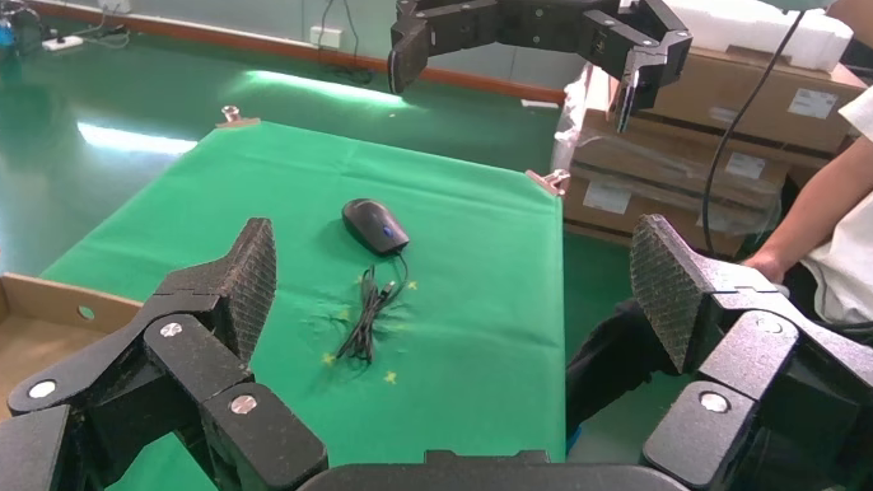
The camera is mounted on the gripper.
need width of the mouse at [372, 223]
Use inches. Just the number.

2.2

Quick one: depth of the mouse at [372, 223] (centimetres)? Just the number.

73.2

